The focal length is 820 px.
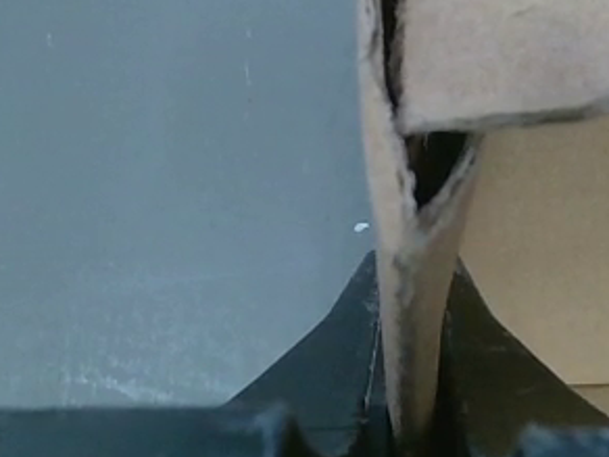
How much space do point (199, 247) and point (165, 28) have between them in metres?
0.071

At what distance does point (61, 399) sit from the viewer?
24.4 centimetres

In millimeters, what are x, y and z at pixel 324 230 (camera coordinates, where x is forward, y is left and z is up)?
(239, -6, 0)

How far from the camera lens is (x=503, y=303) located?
202 millimetres

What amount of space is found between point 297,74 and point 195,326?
80 millimetres

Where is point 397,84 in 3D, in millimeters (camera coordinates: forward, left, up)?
(68, -8, 12)

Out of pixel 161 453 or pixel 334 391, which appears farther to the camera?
pixel 334 391

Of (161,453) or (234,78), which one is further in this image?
(234,78)

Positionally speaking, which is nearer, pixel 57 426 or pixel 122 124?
pixel 57 426

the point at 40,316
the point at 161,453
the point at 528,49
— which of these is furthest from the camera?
the point at 40,316

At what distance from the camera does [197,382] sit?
0.781ft

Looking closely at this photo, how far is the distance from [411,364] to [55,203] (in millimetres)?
195

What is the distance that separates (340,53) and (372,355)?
0.168 metres

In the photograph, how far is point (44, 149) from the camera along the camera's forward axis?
0.259m

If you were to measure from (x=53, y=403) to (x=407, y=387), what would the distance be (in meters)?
0.184

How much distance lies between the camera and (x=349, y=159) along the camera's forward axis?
0.241m

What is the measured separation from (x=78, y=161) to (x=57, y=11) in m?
0.051

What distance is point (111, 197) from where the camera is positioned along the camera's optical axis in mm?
252

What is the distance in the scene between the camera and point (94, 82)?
0.260 m

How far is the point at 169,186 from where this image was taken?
9.82 inches

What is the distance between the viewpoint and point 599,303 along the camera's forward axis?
0.198m

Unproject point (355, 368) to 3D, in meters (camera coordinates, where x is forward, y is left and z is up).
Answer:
(0.092, -0.006, -0.015)

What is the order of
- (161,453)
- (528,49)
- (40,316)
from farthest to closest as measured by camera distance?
(40,316) > (528,49) > (161,453)
